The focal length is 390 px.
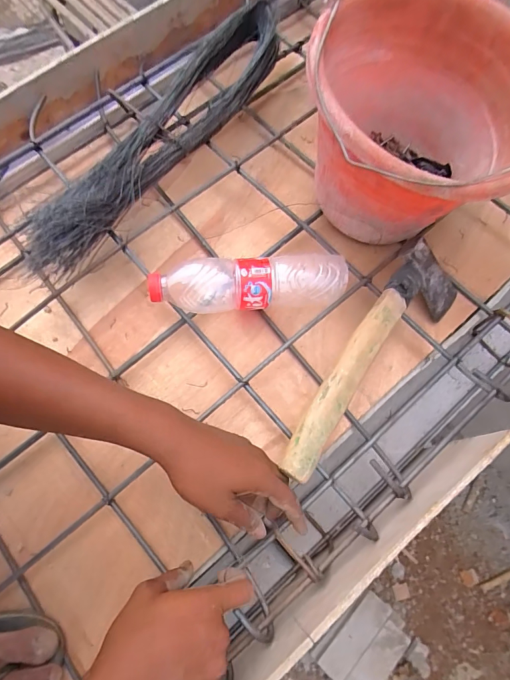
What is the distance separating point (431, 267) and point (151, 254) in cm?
37.0

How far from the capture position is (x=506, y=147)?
0.449m

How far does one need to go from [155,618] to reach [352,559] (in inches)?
7.87

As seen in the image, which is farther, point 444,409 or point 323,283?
point 444,409

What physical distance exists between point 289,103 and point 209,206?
213mm

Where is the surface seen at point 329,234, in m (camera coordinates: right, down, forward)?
(0.101, -0.141, 0.554)

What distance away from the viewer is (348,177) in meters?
0.434

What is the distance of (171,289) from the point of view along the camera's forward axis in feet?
1.474

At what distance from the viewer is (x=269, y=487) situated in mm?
333

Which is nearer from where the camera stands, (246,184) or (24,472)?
(24,472)

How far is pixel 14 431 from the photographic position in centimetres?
44.4

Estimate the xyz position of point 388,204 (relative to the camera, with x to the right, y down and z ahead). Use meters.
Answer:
(0.137, -0.136, 0.423)

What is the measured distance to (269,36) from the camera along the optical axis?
564 mm

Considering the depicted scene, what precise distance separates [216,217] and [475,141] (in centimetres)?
32.3

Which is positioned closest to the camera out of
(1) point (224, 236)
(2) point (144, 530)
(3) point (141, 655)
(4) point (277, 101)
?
(3) point (141, 655)

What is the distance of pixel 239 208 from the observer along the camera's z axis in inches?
23.05

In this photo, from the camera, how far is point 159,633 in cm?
25.4

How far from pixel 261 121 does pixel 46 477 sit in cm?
59.5

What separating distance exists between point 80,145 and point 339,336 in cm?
49.1

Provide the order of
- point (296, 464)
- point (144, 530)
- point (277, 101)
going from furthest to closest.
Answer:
point (277, 101)
point (144, 530)
point (296, 464)

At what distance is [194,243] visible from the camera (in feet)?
1.816

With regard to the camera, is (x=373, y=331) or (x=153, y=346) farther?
(x=153, y=346)

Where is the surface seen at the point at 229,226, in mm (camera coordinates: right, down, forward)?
(-37, -152, 556)
